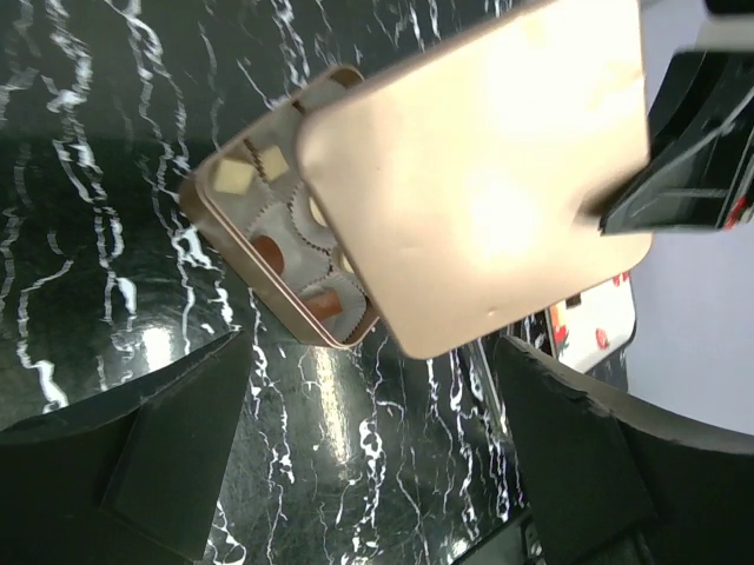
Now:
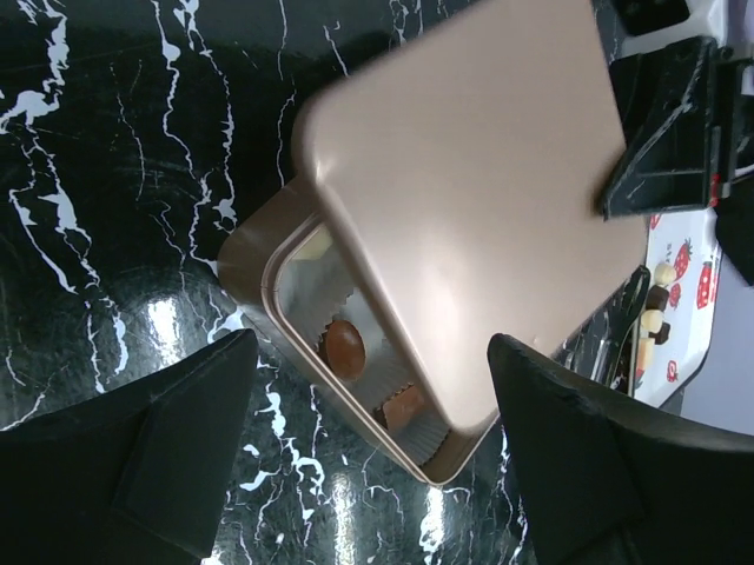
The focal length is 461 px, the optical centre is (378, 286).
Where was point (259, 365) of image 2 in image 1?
[210, 266]
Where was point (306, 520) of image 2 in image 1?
[255, 396]
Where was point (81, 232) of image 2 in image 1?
[95, 167]
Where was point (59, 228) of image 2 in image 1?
[82, 164]
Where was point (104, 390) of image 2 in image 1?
[107, 265]
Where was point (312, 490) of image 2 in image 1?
[258, 371]
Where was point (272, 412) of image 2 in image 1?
[221, 303]
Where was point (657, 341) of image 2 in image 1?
[569, 304]
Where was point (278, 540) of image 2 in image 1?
hidden
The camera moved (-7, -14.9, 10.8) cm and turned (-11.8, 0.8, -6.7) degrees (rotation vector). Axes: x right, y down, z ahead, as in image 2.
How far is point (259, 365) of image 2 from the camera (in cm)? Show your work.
Match in image 1: (210, 266)
Lens distortion: small
Without the rotation = (210, 266) rotated by (11.8, -0.8, 6.7) degrees = (206, 147)
Disparity in y = 147 - 365 = -218 px
Pixels from centre = 147 - 286 = -139 px
Depth = (focal length * move down - pixels from centre * move ahead) / disparity = (461 * (-14.9) - (-139) * 10.8) / (-218) = (-6868.9 - (-1501.2)) / (-218) = -5367.7 / (-218) = 24.6 cm
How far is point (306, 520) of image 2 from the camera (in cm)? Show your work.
Match in image 1: (255, 396)
Lens distortion: small
Without the rotation = (255, 396) rotated by (11.8, -0.8, 6.7) degrees = (245, 284)
Disparity in y = 284 - 520 = -236 px
Pixels from centre = 284 - 286 = -2 px
Depth = (focal length * move down - pixels from centre * move ahead) / disparity = (461 * (-14.9) - (-2) * 10.8) / (-236) = (-6868.9 - (-21.6)) / (-236) = -6847.3 / (-236) = 29.0 cm
